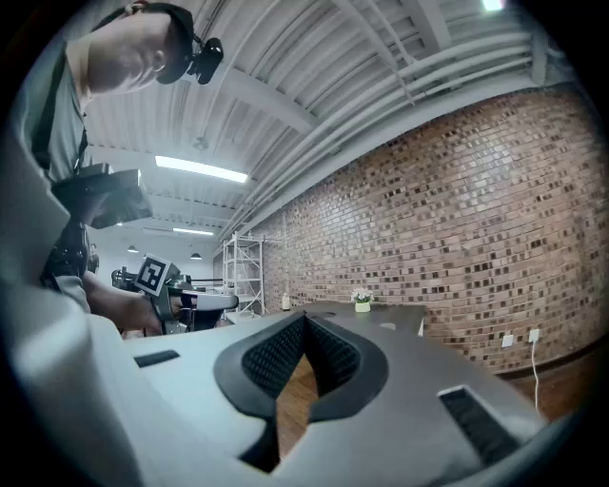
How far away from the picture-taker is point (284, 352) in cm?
8.1

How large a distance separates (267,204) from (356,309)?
2743mm

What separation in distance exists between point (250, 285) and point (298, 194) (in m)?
2.43

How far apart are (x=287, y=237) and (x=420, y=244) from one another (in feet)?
6.17

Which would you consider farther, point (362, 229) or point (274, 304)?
point (274, 304)

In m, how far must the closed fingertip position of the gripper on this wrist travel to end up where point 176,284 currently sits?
0.25

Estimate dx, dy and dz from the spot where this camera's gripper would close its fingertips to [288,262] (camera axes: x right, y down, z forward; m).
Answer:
(-0.256, 0.325, 2.211)

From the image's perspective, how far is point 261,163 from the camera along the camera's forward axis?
2.23m

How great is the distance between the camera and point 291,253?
7.486 feet

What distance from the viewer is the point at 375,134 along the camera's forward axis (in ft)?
4.42

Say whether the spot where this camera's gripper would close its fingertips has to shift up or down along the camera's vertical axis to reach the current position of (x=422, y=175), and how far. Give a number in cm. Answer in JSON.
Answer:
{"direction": "up", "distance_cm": 62.8}

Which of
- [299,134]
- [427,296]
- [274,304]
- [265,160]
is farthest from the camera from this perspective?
[274,304]

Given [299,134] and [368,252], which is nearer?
[368,252]

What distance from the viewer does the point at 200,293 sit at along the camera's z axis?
223mm

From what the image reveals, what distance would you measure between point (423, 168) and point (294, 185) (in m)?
1.92

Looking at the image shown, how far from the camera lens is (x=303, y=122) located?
1337mm

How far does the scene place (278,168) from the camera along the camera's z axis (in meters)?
1.88

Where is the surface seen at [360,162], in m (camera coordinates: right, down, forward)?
(0.646, -0.910, 1.499)

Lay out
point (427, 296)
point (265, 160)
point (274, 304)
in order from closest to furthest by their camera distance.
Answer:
1. point (427, 296)
2. point (265, 160)
3. point (274, 304)

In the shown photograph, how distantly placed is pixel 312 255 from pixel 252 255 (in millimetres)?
1976

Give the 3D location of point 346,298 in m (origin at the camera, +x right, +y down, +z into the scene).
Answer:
(0.460, 0.640, 1.477)

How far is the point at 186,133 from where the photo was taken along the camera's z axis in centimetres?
138.0

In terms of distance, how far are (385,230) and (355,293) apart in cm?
64.6

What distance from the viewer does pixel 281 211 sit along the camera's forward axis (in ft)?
8.70

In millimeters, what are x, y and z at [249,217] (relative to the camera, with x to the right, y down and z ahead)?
(-1558, -640, 3890)

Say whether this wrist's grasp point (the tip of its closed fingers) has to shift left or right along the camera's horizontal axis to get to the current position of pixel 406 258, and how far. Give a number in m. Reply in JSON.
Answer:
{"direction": "right", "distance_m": 0.886}

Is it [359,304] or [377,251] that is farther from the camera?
[377,251]
